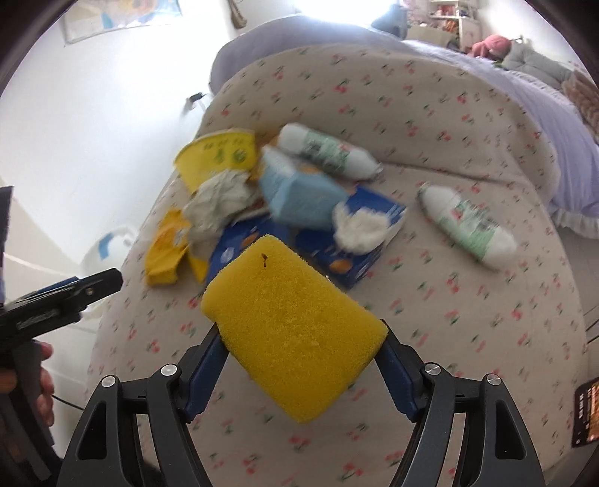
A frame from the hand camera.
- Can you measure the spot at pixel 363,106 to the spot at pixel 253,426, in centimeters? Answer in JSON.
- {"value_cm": 31.4}
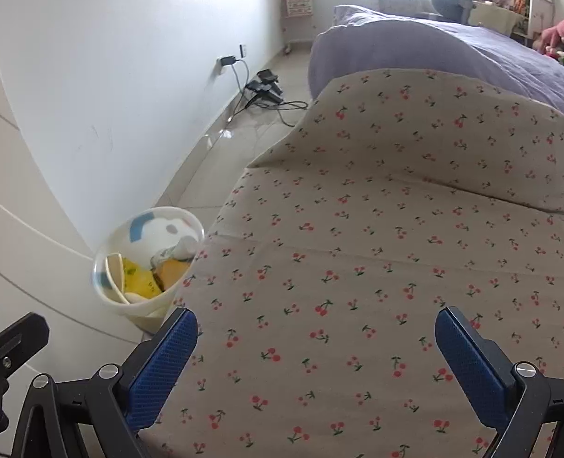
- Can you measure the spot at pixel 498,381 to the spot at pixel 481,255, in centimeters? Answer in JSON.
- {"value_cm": 27.1}
